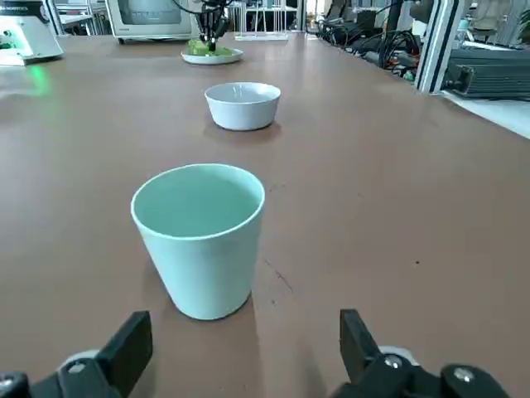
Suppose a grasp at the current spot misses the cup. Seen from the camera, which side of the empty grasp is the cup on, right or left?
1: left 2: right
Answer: 1
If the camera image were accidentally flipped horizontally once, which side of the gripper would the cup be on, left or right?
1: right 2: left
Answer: 1
